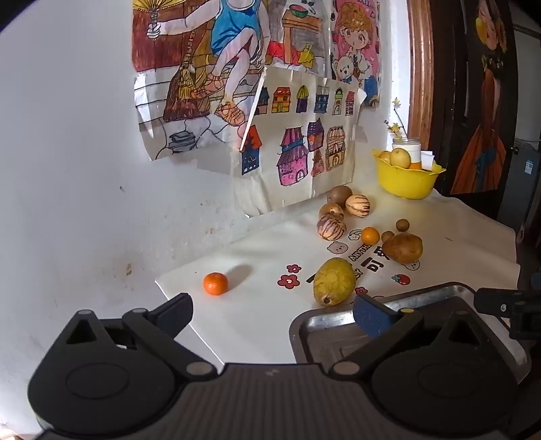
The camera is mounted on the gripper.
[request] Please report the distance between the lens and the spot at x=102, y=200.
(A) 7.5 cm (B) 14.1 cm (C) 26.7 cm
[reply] C
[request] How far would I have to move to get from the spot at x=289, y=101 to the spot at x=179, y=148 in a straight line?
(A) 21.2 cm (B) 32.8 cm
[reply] A
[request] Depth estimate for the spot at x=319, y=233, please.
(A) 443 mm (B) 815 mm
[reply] A
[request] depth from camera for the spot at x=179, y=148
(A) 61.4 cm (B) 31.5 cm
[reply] B
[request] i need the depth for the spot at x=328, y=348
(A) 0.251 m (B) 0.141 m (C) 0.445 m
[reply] A
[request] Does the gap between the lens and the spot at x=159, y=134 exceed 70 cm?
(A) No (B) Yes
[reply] A
